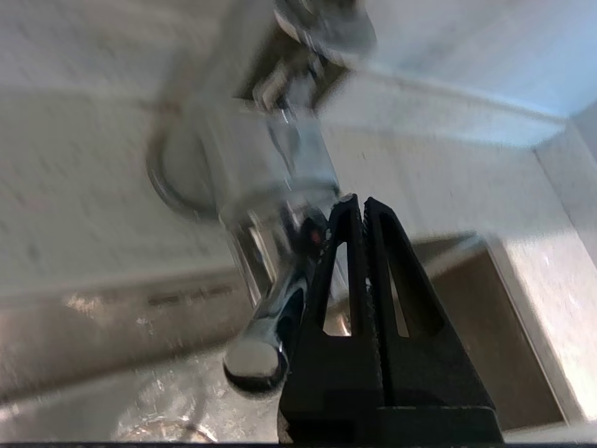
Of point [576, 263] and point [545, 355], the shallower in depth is point [545, 355].
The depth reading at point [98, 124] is twenty-one centimetres.
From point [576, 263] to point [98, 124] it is forty-five centimetres.
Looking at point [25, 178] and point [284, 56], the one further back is point [25, 178].
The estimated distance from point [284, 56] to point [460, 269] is twenty-nine centimetres.
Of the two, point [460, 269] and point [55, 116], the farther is point [460, 269].
